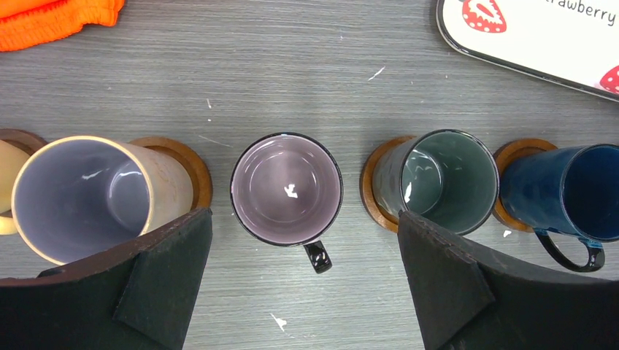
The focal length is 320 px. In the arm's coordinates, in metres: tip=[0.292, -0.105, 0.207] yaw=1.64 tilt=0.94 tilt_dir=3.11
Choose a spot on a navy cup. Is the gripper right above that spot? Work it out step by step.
Navy cup: pixel (560, 182)
Going straight down, the gripper lands at: (284, 205)
Gap right in the image ≈ 0.241 m
Gap up in the image ≈ 0.020 m
Image right, in the arm's axes = (cos(yaw), sin(yaw)) = (cos(1.64), sin(1.64)) = (-0.069, 0.998)
Image up, in the arm's axes = (-sin(yaw), cos(yaw)) = (-0.998, -0.069)
Move = gap right × image right + gap up × image up = 0.241 × (-0.069, 0.998) + 0.020 × (-0.998, -0.069) = (-0.037, 0.239) m
Target = tip + move = (0.292, -0.105) + (-0.037, 0.239) = (0.255, 0.134) m
Length of the move = √((-0.037)² + 0.239²) = 0.242 m
Lined up (within 0.02 m)? 0.242 ≥ 0.02, so no
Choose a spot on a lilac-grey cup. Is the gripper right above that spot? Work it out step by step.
Lilac-grey cup: pixel (287, 189)
Going straight down, the gripper lands at: (284, 205)
Gap right in the image ≈ 0.003 m
Gap up in the image ≈ 0.018 m
Image right, in the arm's axes = (cos(yaw), sin(yaw)) = (cos(1.64), sin(1.64)) = (-0.069, 0.998)
Image up, in the arm's axes = (-sin(yaw), cos(yaw)) = (-0.998, -0.069)
Move = gap right × image right + gap up × image up = 0.003 × (-0.069, 0.998) + 0.018 × (-0.998, -0.069) = (-0.018, 0.002) m
Target = tip + move = (0.292, -0.105) + (-0.018, 0.002) = (0.274, -0.103) m
Length of the move = √((-0.018)² + 0.002²) = 0.018 m
Lined up (within 0.02 m)? 0.018 < 0.02, so yes
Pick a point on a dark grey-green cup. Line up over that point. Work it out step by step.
Dark grey-green cup: pixel (435, 176)
Going straight down, the gripper lands at: (284, 205)
Gap right in the image ≈ 0.168 m
Gap up in the image ≈ 0.030 m
Image right, in the arm's axes = (cos(yaw), sin(yaw)) = (cos(1.64), sin(1.64)) = (-0.069, 0.998)
Image up, in the arm's axes = (-sin(yaw), cos(yaw)) = (-0.998, -0.069)
Move = gap right × image right + gap up × image up = 0.168 × (-0.069, 0.998) + 0.030 × (-0.998, -0.069) = (-0.042, 0.166) m
Target = tip + move = (0.292, -0.105) + (-0.042, 0.166) = (0.250, 0.061) m
Length of the move = √((-0.042)² + 0.166²) = 0.171 m
Lined up before the move (within 0.02 m)? 0.171 ≥ 0.02, so no
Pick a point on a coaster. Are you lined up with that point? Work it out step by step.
Coaster: pixel (523, 147)
Going straight down, the gripper lands at: (284, 205)
Gap right in the image ≈ 0.275 m
Gap up in the image ≈ 0.065 m
Image right, in the arm's axes = (cos(yaw), sin(yaw)) = (cos(1.64), sin(1.64)) = (-0.069, 0.998)
Image up, in the arm's axes = (-sin(yaw), cos(yaw)) = (-0.998, -0.069)
Move = gap right × image right + gap up × image up = 0.275 × (-0.069, 0.998) + 0.065 × (-0.998, -0.069) = (-0.084, 0.270) m
Target = tip + move = (0.292, -0.105) + (-0.084, 0.270) = (0.208, 0.165) m
Length of the move = √((-0.084)² + 0.270²) = 0.283 m
Lined up (within 0.02 m)? 0.283 ≥ 0.02, so no
